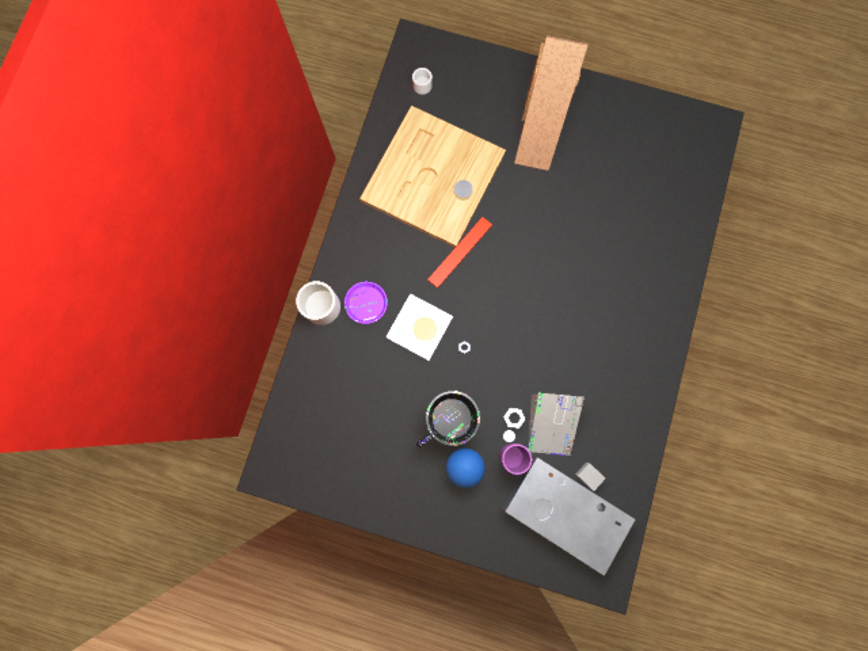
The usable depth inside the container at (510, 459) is 2.8 in.
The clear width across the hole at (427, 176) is 1.5 in.
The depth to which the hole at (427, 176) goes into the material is 0.5 in.
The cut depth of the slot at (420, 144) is 0.4 in.
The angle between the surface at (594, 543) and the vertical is 90 deg.
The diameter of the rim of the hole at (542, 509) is 1.4 in.
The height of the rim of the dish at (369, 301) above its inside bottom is 0.4 in.
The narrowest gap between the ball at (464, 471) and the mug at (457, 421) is 0.5 in.
